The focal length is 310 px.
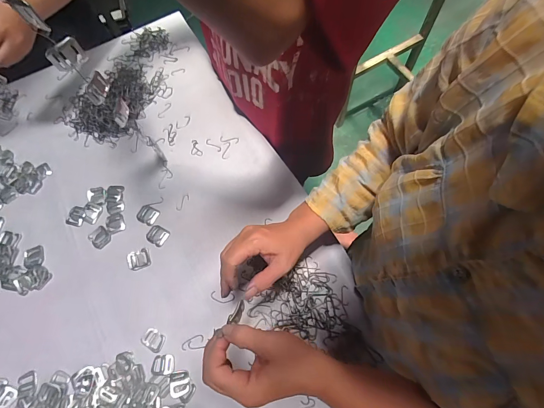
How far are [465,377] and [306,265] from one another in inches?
10.89

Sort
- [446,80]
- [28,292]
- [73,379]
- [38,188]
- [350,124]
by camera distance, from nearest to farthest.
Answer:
[446,80] < [73,379] < [28,292] < [38,188] < [350,124]

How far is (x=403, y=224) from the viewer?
0.29 meters

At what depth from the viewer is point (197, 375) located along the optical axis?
1.455ft

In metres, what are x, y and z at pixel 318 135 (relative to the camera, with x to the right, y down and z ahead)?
(0.082, -0.123, 0.549)

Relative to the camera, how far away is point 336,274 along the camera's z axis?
1.568 feet

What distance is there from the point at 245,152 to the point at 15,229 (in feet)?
1.40

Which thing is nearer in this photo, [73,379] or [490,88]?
[490,88]

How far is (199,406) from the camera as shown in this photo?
42.6 centimetres

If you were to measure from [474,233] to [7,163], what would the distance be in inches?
29.70

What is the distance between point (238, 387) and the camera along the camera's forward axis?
278 mm

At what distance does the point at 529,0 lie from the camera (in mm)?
190

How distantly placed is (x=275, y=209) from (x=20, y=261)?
436 millimetres

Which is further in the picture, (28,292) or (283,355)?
(28,292)

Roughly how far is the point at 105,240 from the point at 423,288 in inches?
19.33

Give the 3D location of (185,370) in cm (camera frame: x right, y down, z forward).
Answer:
(-12.6, 24.2, 44.6)

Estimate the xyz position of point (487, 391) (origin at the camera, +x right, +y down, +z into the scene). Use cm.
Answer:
(15.6, 13.6, 22.3)

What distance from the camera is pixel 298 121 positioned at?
52.2cm

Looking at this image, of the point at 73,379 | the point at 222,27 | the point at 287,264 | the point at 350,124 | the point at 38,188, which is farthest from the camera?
the point at 350,124

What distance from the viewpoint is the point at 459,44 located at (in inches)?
9.24

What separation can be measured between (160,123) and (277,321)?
1.435 ft

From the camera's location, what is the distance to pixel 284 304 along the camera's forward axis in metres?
0.47
